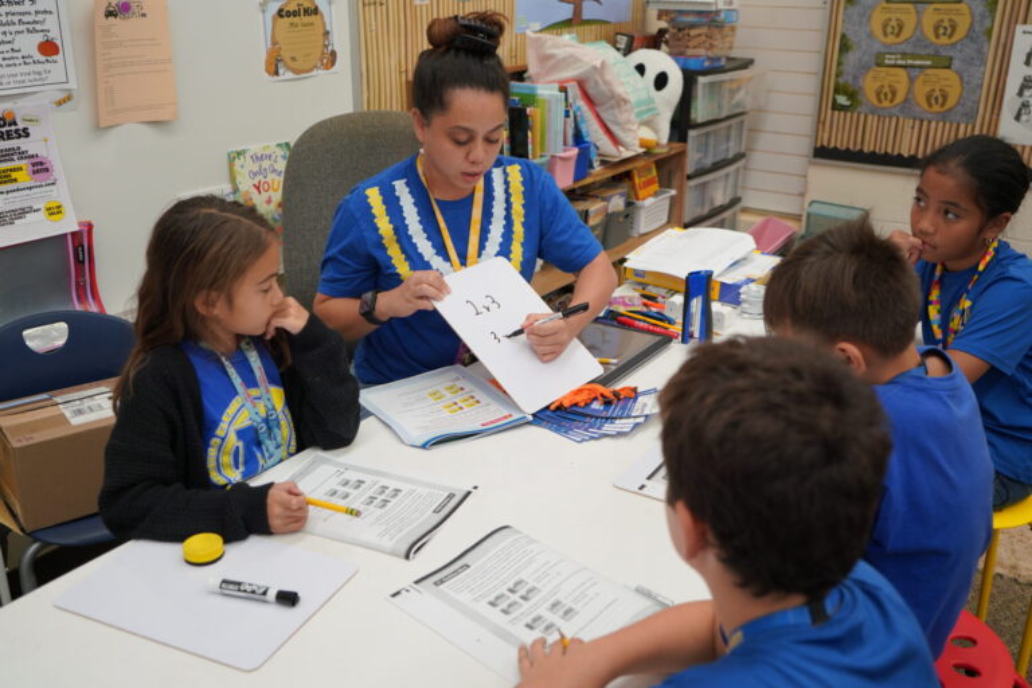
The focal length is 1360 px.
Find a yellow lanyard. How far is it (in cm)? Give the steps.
Pixel: (472, 221)
Endpoints: (421, 153), (476, 264)
Apparent size = sqrt((476 - 421)^2 + (264 - 153)^2) = 124 px
Real size: about 18.6 cm
Depth = focal length * real size / apparent size = 1360 * 18.6 / 124 = 204.0 cm
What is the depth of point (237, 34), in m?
2.435
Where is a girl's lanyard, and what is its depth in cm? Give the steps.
Pixel: (253, 411)
Endpoints: (241, 341), (278, 461)
Apparent size = sqrt((278 - 241)^2 + (461 - 341)^2) = 126 px
Real size: about 15.9 cm
Depth = focal length * real size / apparent size = 1360 * 15.9 / 126 = 171.6 cm
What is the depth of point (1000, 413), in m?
1.940
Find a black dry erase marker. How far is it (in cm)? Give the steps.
Pixel: (254, 591)
Endpoints: (208, 582), (300, 599)
Apparent size = sqrt((300 - 208)^2 + (599 - 582)^2) = 94 px
Real size: about 10.0 cm
Depth = focal length * real size / apparent size = 1360 * 10.0 / 94 = 144.7 cm
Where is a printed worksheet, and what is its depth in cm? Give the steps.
Pixel: (518, 598)
Endpoints: (391, 598), (663, 604)
Apparent size = sqrt((663 - 391)^2 + (604 - 598)^2) = 272 px
Real size: about 29.3 cm
Depth = focal length * real size / apparent size = 1360 * 29.3 / 272 = 146.5 cm
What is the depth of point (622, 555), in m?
1.540
